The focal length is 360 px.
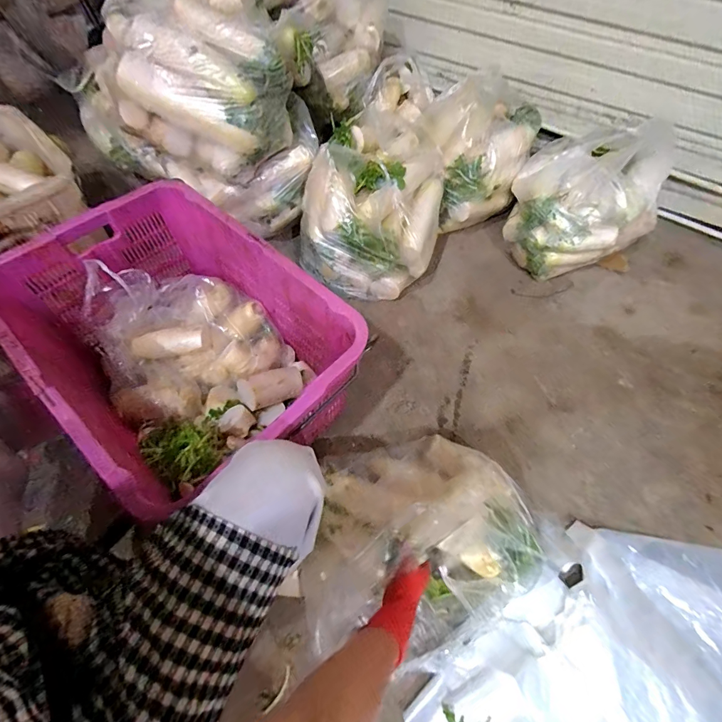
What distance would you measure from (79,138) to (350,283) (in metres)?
0.977

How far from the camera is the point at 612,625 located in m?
0.658

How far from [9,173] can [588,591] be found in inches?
64.59

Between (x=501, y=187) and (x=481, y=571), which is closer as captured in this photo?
(x=481, y=571)

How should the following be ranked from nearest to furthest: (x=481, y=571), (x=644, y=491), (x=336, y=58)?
(x=481, y=571) → (x=644, y=491) → (x=336, y=58)

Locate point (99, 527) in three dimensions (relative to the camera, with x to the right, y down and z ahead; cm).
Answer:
(-51.3, 32.7, 70.7)

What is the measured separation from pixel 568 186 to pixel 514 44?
26.06 inches

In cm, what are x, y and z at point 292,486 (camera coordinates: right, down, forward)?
(-8.1, 14.8, 42.7)

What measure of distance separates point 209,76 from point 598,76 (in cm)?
132.0

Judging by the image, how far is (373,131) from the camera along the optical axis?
97.0 cm

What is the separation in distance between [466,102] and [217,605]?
1298mm

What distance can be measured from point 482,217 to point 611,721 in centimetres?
126.1

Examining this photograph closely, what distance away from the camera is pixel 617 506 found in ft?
2.698

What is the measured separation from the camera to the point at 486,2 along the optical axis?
45.24 inches

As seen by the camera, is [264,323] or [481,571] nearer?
[481,571]

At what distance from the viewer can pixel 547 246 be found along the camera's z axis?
1.083 m

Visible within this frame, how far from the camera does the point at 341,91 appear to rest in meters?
1.103

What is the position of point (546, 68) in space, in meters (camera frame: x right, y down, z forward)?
(0.669, -1.056, 1.299)

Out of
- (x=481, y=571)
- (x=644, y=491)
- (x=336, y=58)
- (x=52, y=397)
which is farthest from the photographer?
(x=336, y=58)

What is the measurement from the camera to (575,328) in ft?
3.653

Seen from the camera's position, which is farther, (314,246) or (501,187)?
(501,187)

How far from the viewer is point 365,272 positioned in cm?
101.9

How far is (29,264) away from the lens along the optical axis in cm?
76.4
